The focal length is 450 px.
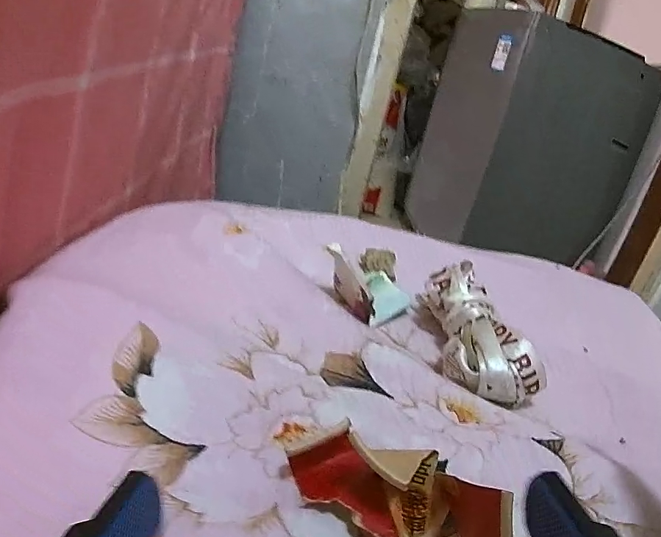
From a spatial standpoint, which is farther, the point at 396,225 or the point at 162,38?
the point at 396,225

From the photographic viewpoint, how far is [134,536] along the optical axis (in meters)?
0.087

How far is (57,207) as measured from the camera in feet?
0.785

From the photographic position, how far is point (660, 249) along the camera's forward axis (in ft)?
2.715

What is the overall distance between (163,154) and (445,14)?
1385mm

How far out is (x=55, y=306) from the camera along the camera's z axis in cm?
18.0

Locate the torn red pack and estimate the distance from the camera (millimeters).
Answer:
(336, 479), 132 millimeters

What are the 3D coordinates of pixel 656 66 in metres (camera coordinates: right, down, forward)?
(0.959, -0.669, 1.006)

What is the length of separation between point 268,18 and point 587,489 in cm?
67.9

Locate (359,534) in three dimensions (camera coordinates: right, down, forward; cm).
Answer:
(0.9, 8.0, 11.9)

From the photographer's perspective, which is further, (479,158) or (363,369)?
(479,158)

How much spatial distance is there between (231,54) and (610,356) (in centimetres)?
54.7

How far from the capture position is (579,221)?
1185 mm

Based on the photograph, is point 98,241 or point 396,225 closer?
point 98,241

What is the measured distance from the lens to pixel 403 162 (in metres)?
1.646

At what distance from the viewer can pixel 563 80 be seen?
977 millimetres

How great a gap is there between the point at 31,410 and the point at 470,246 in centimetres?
120.0

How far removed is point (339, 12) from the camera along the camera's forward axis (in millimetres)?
603
